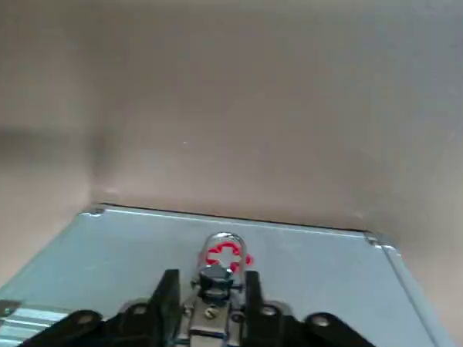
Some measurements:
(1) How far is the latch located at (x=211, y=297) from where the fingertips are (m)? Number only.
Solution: 0.009
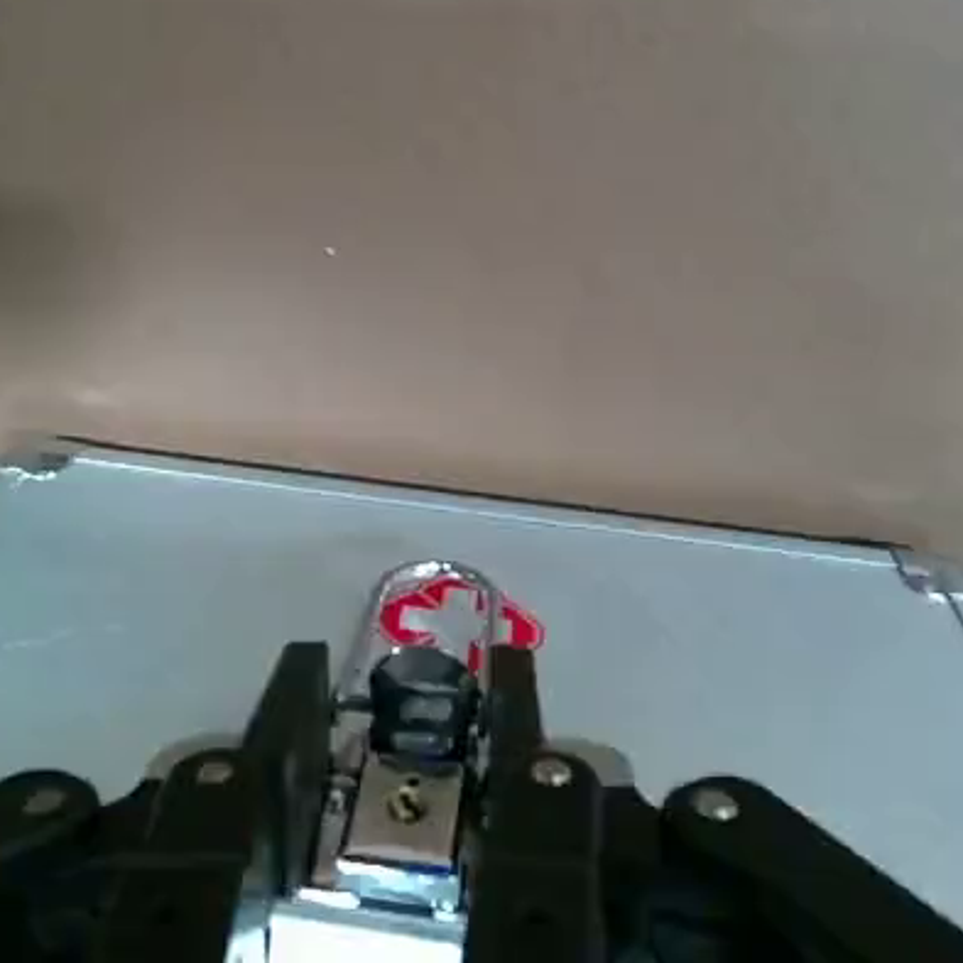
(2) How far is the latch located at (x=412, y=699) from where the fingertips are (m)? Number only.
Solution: 0.013
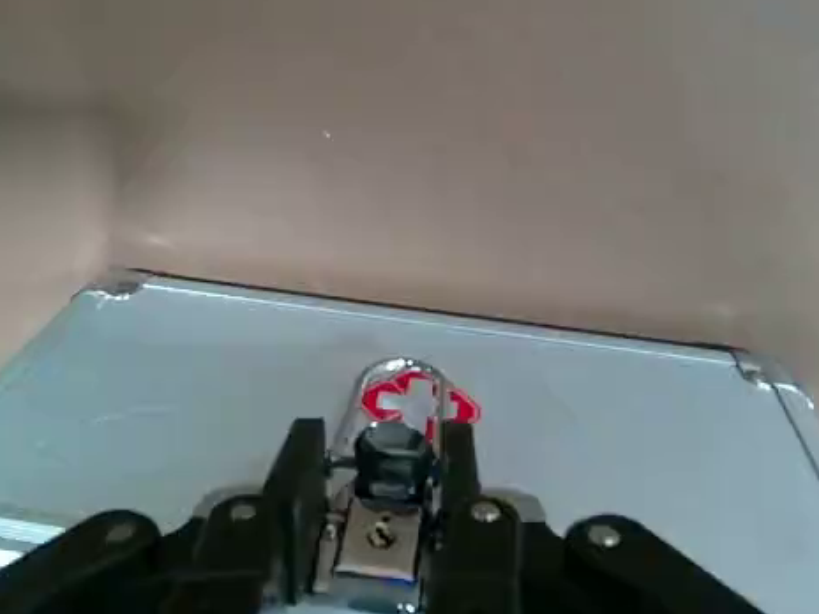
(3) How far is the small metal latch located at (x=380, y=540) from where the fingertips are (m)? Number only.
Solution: 0.023
